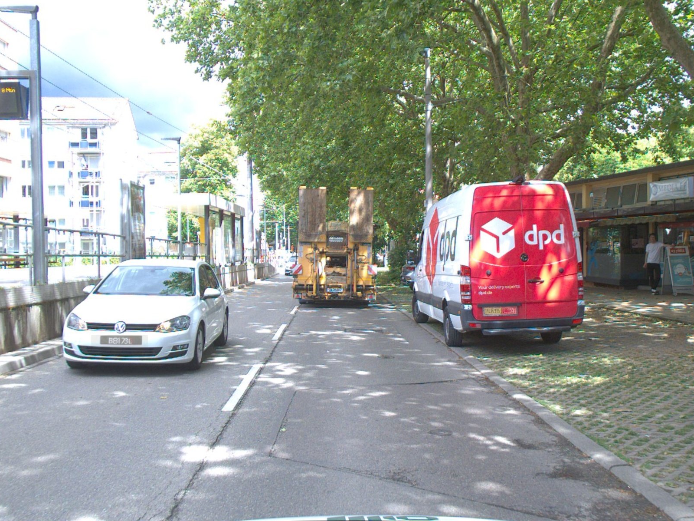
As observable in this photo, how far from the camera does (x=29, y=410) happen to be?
6.99m

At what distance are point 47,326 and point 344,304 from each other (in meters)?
12.9

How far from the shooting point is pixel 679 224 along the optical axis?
2210cm

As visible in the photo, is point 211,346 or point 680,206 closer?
point 211,346

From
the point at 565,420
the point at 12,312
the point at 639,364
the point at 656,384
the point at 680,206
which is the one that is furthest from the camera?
the point at 680,206

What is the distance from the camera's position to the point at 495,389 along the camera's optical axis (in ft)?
27.1

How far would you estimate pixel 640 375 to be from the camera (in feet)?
28.0

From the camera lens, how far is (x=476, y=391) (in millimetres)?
8060

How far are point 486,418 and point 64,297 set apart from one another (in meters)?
8.01

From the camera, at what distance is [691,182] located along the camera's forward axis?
2119cm

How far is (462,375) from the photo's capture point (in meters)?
9.27

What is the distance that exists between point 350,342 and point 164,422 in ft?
21.5

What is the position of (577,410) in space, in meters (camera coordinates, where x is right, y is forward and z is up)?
(2.29, 6.96, -1.42)

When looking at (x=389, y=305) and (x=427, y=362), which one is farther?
(x=389, y=305)

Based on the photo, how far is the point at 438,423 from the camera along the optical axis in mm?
6485

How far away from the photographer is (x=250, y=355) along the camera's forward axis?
1101 cm

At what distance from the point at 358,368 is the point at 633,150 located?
14.6m

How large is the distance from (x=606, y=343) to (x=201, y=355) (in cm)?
660

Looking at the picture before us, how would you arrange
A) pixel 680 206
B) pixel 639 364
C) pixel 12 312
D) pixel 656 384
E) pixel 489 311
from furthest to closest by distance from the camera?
pixel 680 206 → pixel 489 311 → pixel 12 312 → pixel 639 364 → pixel 656 384

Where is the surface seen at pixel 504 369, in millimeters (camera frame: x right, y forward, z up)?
(2122, 9441, -1401)

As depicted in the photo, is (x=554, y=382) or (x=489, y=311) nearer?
(x=554, y=382)

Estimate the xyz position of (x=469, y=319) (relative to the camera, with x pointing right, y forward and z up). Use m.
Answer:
(1.88, 10.74, -0.86)

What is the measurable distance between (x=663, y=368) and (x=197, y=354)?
6.15 meters
